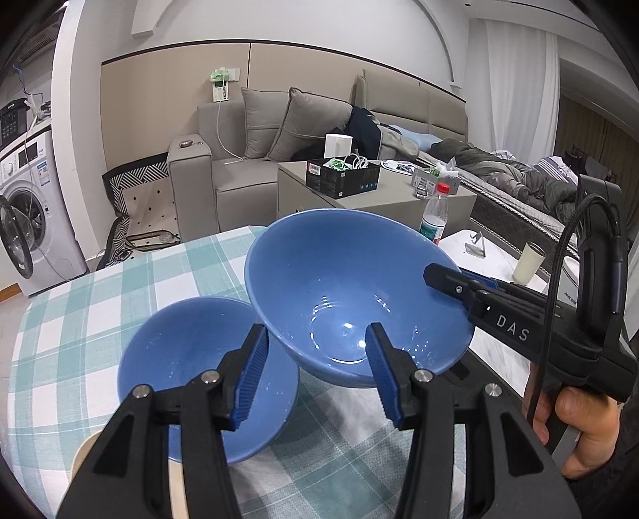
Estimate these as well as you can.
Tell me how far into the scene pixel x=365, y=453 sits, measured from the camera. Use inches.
8.0

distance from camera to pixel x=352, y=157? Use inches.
26.5

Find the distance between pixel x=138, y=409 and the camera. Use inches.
2.1

